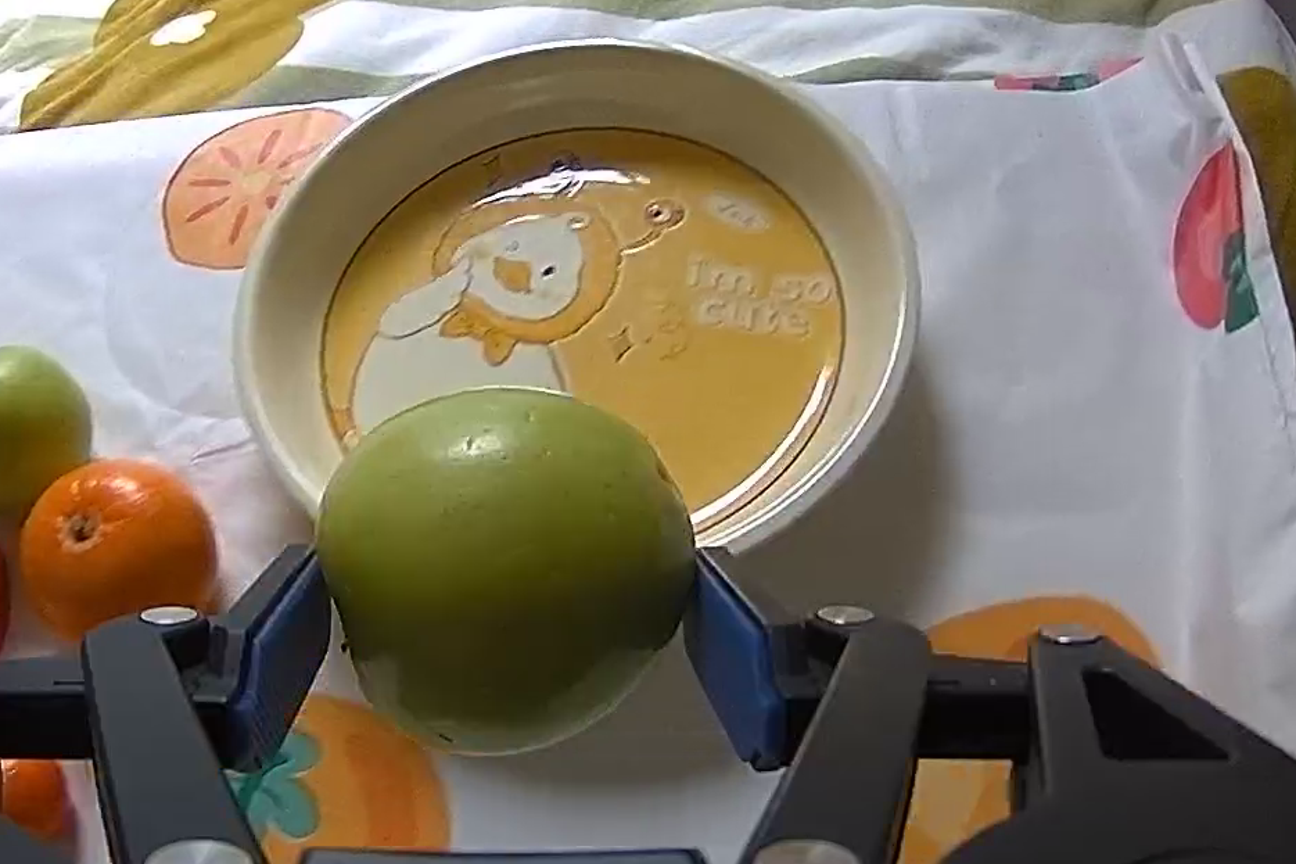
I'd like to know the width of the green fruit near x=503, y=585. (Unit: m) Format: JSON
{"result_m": 0.047}
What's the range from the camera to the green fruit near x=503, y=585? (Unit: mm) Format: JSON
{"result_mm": 120}
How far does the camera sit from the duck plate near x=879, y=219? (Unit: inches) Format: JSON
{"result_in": 11.4}
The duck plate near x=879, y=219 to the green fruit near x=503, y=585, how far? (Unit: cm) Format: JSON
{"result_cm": 21.3}
